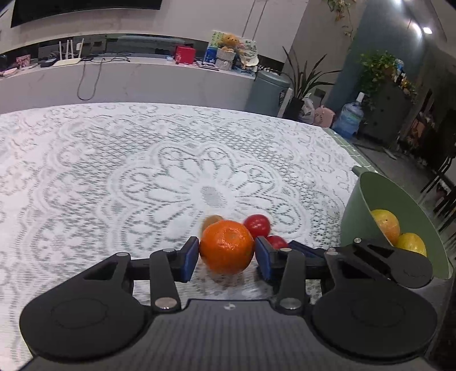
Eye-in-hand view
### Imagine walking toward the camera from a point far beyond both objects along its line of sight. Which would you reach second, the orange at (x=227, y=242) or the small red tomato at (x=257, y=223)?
The orange

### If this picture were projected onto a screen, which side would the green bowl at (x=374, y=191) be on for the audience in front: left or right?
Right

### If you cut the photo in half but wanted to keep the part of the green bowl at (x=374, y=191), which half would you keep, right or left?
Right

